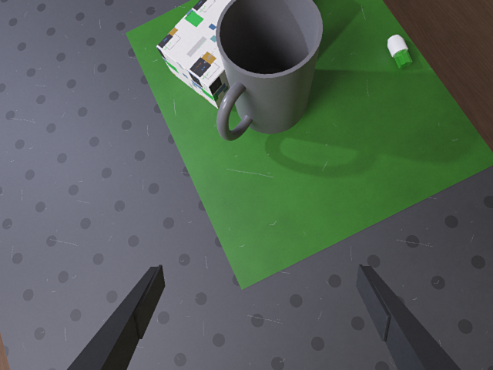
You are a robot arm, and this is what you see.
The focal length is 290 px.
Question: I need the offset from my fingertips to the mug @ <267, 51> along my own left/right, up/down and forward/back axes.
(a) right 0.3 inches, then up 4.1 inches, then forward 8.7 inches
(b) right 0.3 inches, then down 4.1 inches, then forward 8.7 inches
Answer: (a)

Question: aim check on the box @ <198, 51>, tolerance 2 inches
(a) Yes
(b) No
Answer: (b)

Question: How far would the fingers have to move in a straight line to touch the plug @ <399, 51>?
(a) 22.5 inches
(b) 11.8 inches
Answer: (b)

Question: how much further forward from the gripper tips to the box @ <198, 51>
(a) 4.8 inches
(b) 8.3 inches
Answer: (b)

Question: Does the direction the gripper faces take it within 1 inch of point <233, 112>?
(a) No
(b) Yes
Answer: (a)

